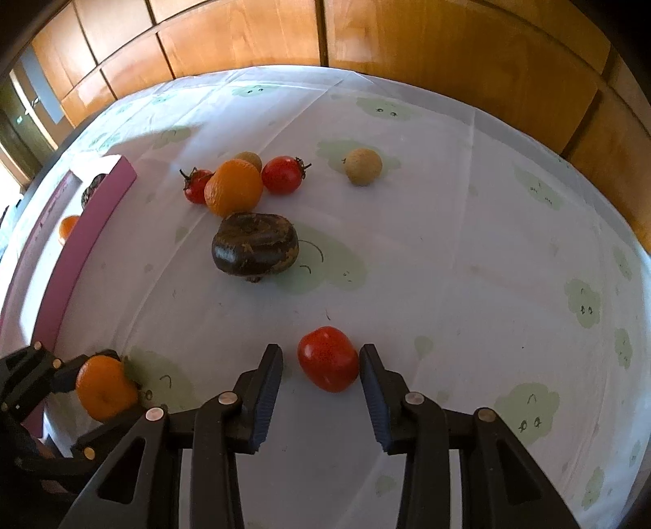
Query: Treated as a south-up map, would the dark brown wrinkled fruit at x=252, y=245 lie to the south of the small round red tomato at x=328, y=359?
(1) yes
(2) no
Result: (1) yes
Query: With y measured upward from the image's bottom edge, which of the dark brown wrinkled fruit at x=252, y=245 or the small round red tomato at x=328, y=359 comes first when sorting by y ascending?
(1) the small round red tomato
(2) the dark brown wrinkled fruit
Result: (1) the small round red tomato
